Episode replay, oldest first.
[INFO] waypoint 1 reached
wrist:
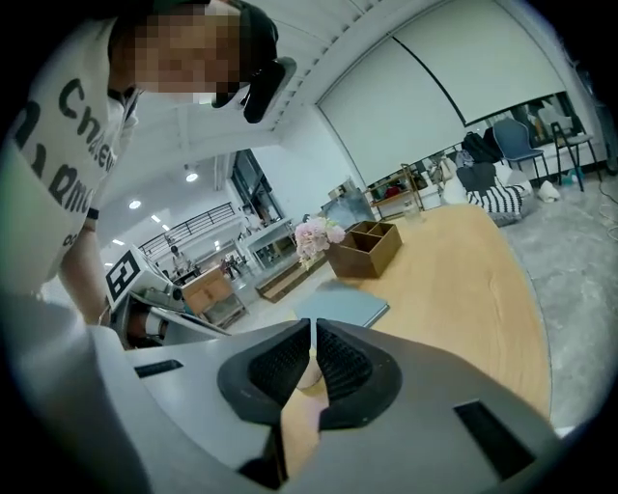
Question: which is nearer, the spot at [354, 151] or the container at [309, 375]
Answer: The container at [309, 375] is closer.

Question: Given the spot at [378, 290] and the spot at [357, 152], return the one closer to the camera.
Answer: The spot at [378, 290] is nearer.

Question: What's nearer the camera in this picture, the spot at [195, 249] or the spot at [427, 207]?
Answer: Pretty sure it's the spot at [427, 207].

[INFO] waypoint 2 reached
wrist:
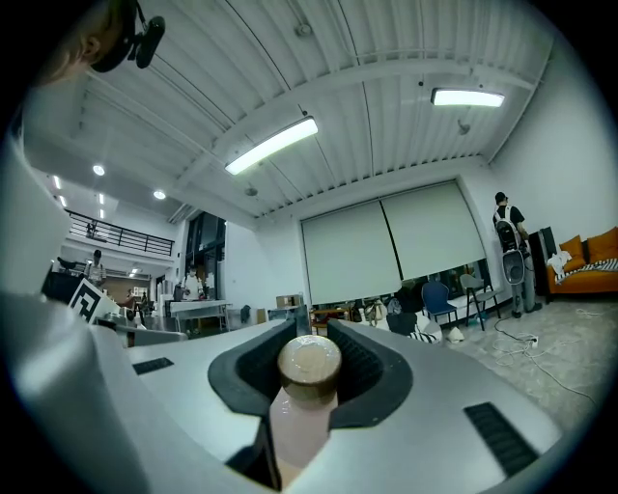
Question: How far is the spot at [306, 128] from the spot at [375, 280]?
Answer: Best guess: 2.51 m.

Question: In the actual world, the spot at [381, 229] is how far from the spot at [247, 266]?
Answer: It's about 3.17 m.

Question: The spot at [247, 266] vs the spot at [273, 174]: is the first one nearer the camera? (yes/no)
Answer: no

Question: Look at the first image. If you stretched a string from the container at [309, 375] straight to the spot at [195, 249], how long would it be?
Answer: Approximately 8.20 m.

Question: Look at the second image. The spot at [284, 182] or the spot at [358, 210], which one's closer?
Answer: That's the spot at [284, 182].

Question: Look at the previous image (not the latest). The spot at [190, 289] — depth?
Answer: It's about 1.46 m away.

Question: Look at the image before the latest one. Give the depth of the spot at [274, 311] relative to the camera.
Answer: 1.56 m from the camera.

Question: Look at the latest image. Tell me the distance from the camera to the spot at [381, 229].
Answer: The depth is 2.62 m.

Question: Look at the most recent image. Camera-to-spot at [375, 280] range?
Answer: It's 2.50 m away.

